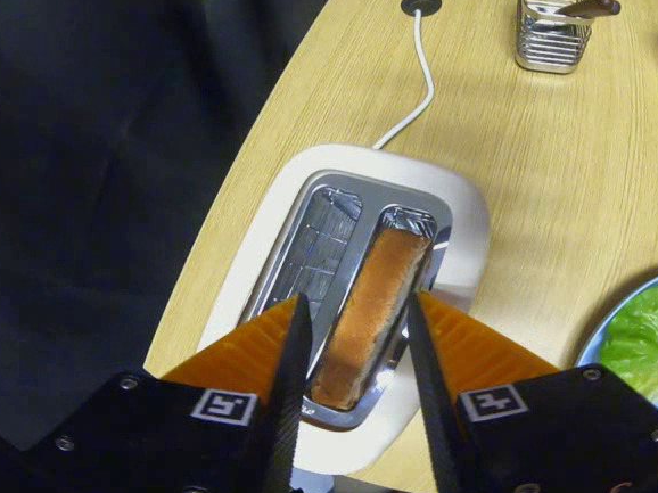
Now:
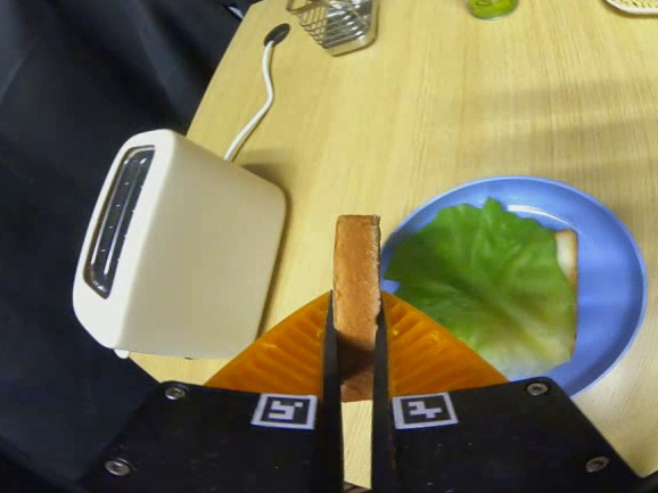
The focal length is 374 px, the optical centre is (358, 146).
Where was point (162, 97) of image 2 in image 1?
[199, 19]
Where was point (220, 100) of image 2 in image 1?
[333, 61]
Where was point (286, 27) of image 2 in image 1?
out of view
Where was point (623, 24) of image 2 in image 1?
out of view
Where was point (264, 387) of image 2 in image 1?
on the gripper
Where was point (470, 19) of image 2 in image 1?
out of view
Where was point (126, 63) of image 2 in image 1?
out of view
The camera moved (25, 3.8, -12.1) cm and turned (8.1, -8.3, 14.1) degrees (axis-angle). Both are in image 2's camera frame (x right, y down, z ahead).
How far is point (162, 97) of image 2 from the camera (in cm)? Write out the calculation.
Same point in image 1: (199, 19)
Lens distortion: too large to triangulate
Depth by eye ≈ 94.2 cm
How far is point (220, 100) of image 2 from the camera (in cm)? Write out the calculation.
Same point in image 1: (333, 61)
Lens distortion: too large to triangulate
Depth by eye ≈ 59.8 cm
